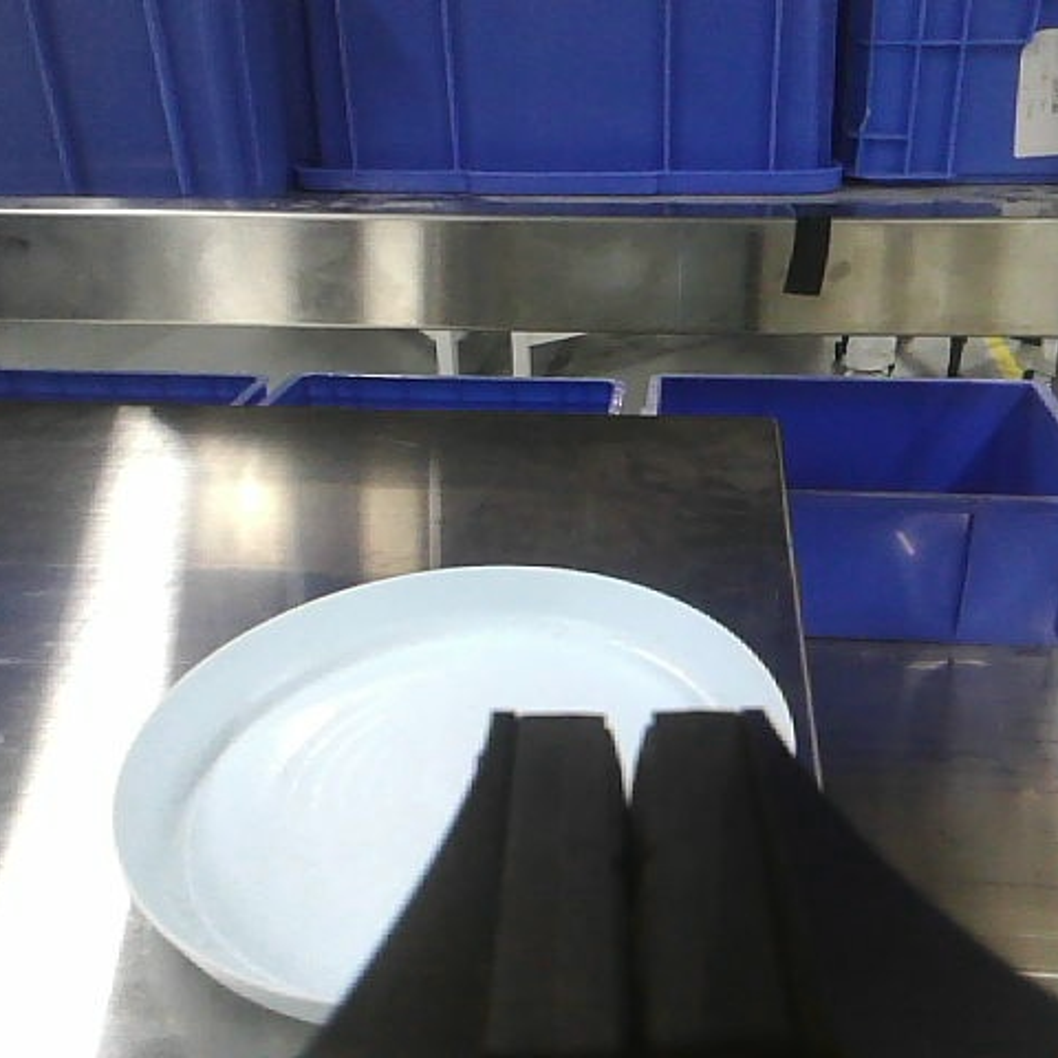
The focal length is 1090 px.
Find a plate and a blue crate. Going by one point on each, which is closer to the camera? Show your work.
Plate: at (296, 781), depth ≈ 31.5 cm
Blue crate: at (536, 98), depth ≈ 68.4 cm
Compare the depths: 31.5 < 68.4
Closer: plate
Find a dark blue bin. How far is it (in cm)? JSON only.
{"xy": [962, 89], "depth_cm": 67.1}
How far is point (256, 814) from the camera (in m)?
0.302
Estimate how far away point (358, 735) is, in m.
0.333
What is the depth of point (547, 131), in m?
0.691
